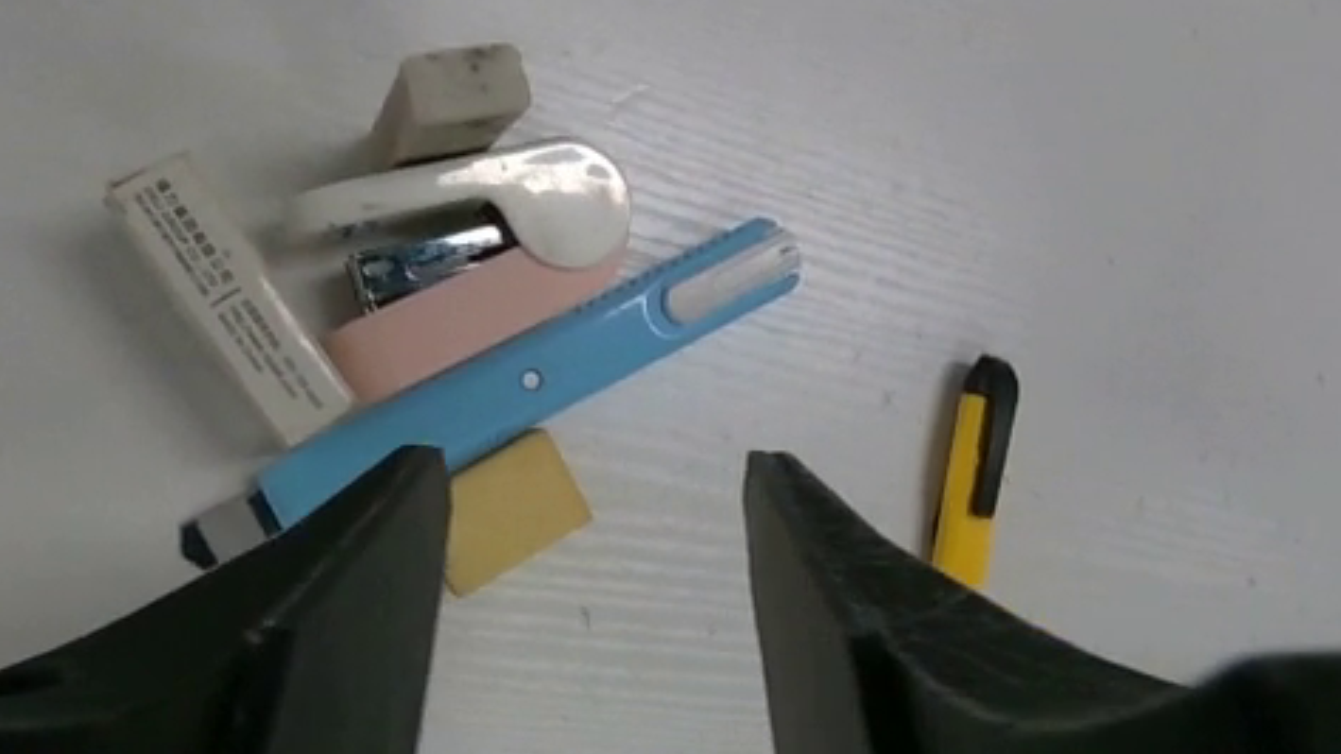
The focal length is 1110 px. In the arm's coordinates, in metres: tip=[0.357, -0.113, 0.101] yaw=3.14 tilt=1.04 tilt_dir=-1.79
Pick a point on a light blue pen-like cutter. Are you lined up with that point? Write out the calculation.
Light blue pen-like cutter: pixel (508, 389)
Going straight down, the gripper lands at: (472, 473)
Offset right in the picture ≈ 0.008 m
Offset up in the picture ≈ 0.017 m
Picture right, in the arm's axes = (cos(yaw), sin(yaw)) = (cos(3.14), sin(3.14)) = (-1.000, 0.002)
Picture up, in the arm's axes = (-sin(yaw), cos(yaw)) = (-0.002, -1.000)
Move = offset right * picture right + offset up * picture up = 0.008 * (-1.000, 0.002) + 0.017 * (-0.002, -1.000) = (-0.008, -0.017) m
Goal = tip + move = (0.357, -0.113) + (-0.008, -0.017) = (0.349, -0.130) m
Length of the move = sqrt((-0.008)^2 + (-0.017)^2) = 0.019 m
Lined up (within 0.02 m)? 0.019 < 0.02, so yes
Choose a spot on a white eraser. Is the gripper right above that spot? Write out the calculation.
White eraser: pixel (202, 256)
Going straight down, the gripper lands at: (472, 473)
Offset right in the picture ≈ -0.052 m
Offset up in the picture ≈ 0.038 m
Picture right, in the arm's axes = (cos(yaw), sin(yaw)) = (cos(3.14), sin(3.14)) = (-1.000, 0.002)
Picture up, in the arm's axes = (-sin(yaw), cos(yaw)) = (-0.002, -1.000)
Move = offset right * picture right + offset up * picture up = -0.052 * (-1.000, 0.002) + 0.038 * (-0.002, -1.000) = (0.052, -0.038) m
Goal = tip + move = (0.357, -0.113) + (0.052, -0.038) = (0.409, -0.151) m
Length of the move = sqrt(0.052^2 + (-0.038)^2) = 0.064 m
Lined up (within 0.02 m)? 0.064 >= 0.02, so no
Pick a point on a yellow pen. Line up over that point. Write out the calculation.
Yellow pen: pixel (988, 392)
Going straight down, the gripper lands at: (472, 473)
Offset right in the picture ≈ 0.126 m
Offset up in the picture ≈ 0.018 m
Picture right, in the arm's axes = (cos(yaw), sin(yaw)) = (cos(3.14), sin(3.14)) = (-1.000, 0.002)
Picture up, in the arm's axes = (-sin(yaw), cos(yaw)) = (-0.002, -1.000)
Move = offset right * picture right + offset up * picture up = 0.126 * (-1.000, 0.002) + 0.018 * (-0.002, -1.000) = (-0.126, -0.018) m
Goal = tip + move = (0.357, -0.113) + (-0.126, -0.018) = (0.231, -0.131) m
Length of the move = sqrt((-0.126)^2 + (-0.018)^2) = 0.127 m
Lined up to begin with (within 0.02 m)? 0.127 >= 0.02, so no
